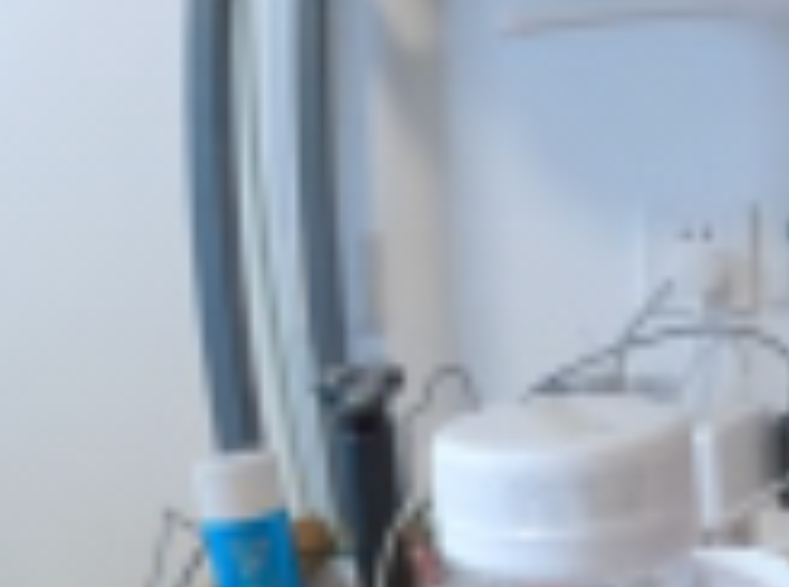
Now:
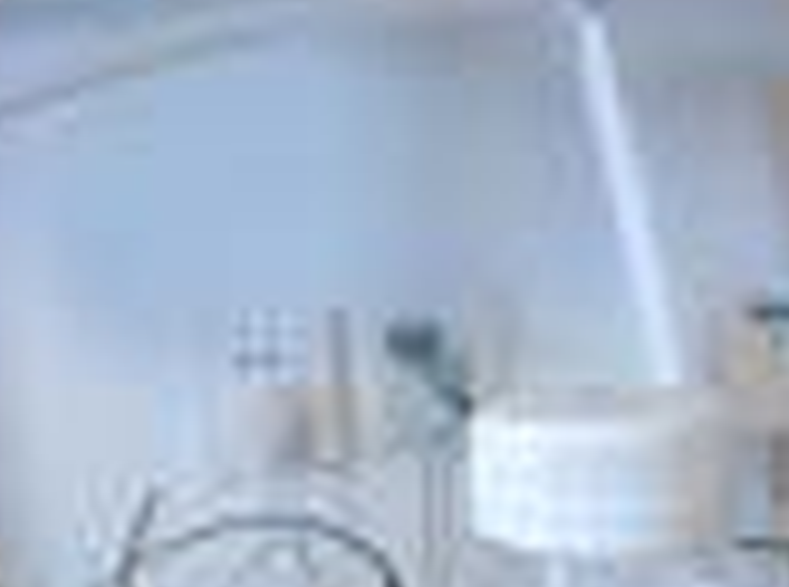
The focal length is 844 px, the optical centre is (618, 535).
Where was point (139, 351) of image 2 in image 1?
[604, 215]
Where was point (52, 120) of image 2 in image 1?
[534, 43]
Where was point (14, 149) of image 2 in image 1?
[500, 59]
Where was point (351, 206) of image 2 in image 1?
[767, 135]
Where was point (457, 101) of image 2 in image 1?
out of view
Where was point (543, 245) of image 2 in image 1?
out of view
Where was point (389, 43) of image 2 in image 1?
out of view
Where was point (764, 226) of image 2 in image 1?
out of view
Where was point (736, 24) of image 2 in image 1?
out of view
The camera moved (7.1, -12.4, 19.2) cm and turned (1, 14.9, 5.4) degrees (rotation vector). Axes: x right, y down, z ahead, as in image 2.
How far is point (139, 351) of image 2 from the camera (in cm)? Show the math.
Match in image 1: (604, 215)
Lens distortion: too large to triangulate
Estimated depth ≈ 39.7 cm
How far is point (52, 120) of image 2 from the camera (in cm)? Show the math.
Match in image 1: (534, 43)
Lens distortion: too large to triangulate
Estimated depth ≈ 34.3 cm
